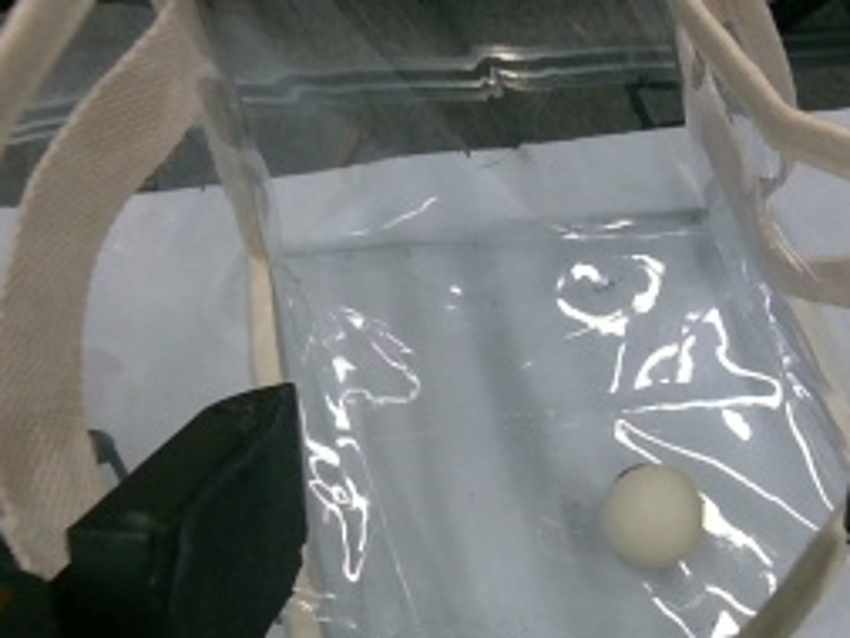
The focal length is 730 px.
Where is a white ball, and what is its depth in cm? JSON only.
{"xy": [653, 498], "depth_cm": 28.1}
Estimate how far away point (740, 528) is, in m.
0.305
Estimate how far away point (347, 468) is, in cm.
29.9
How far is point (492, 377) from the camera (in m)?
0.321
